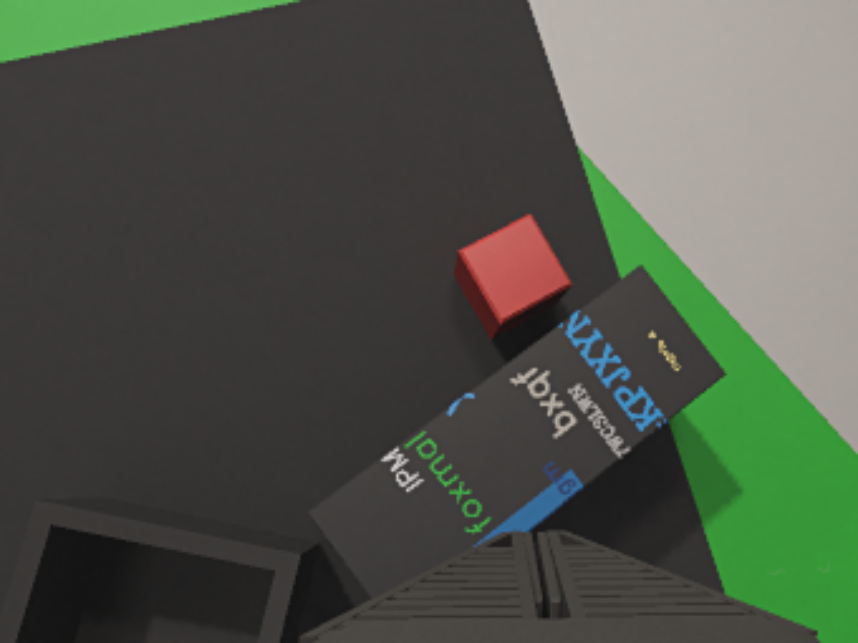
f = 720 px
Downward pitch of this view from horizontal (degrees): 77°
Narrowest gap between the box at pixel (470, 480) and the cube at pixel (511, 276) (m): 0.011 metres
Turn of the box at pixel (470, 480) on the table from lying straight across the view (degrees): 37°
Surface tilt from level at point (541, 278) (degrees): 1°
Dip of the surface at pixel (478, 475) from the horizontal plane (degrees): 0°
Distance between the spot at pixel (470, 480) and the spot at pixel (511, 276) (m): 0.088 metres
